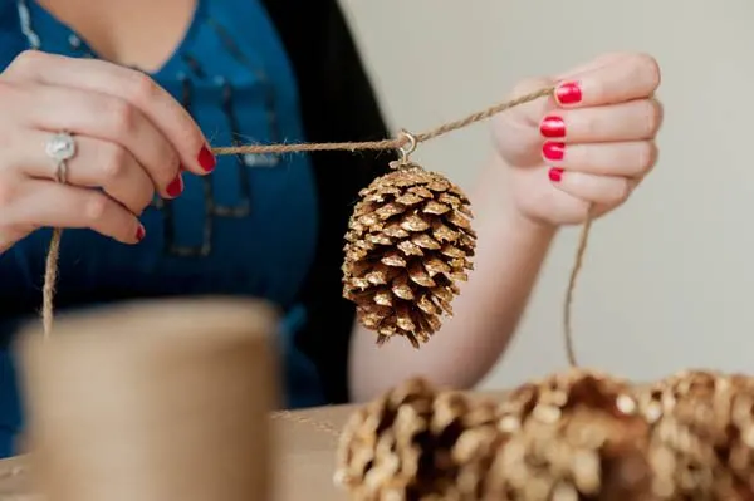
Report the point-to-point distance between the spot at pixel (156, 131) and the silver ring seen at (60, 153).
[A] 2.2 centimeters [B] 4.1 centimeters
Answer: [B] 4.1 centimeters
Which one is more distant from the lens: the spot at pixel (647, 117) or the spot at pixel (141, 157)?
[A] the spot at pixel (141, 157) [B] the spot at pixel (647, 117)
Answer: [B] the spot at pixel (647, 117)
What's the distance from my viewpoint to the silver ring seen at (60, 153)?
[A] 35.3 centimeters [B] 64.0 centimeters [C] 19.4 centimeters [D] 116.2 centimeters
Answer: [B] 64.0 centimeters
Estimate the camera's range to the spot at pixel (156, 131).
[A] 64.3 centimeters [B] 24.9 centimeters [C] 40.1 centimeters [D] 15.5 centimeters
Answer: [A] 64.3 centimeters
